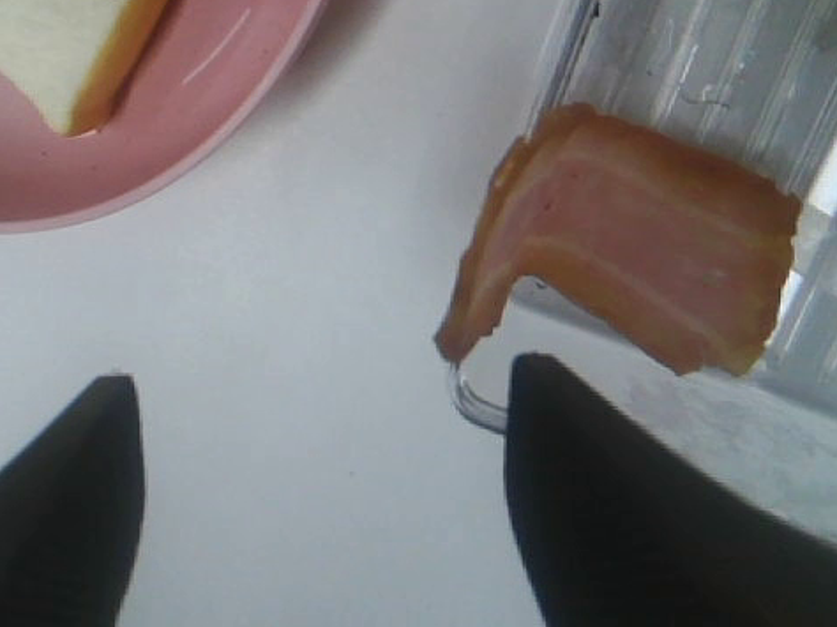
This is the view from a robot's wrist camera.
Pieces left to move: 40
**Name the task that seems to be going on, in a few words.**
Moving food items

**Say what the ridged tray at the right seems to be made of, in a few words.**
Clear plastic

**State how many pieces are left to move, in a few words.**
40 pieces

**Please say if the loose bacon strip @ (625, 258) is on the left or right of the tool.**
Right

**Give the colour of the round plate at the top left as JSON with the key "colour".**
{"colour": "pink"}

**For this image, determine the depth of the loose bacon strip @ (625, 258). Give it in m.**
0.194 m

